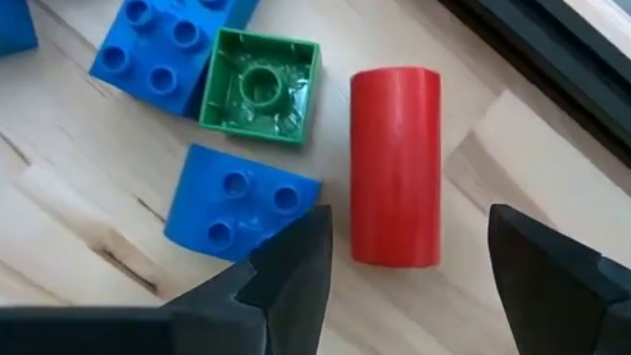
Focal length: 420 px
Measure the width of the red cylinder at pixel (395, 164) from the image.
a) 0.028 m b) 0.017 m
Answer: a
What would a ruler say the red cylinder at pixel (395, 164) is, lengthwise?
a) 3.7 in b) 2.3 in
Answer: b
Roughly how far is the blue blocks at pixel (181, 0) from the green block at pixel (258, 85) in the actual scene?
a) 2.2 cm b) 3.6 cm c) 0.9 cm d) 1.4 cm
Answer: b
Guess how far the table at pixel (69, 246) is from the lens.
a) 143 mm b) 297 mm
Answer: a
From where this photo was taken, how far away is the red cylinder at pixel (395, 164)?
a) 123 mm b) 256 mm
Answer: a
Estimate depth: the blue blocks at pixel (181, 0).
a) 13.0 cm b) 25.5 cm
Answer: a
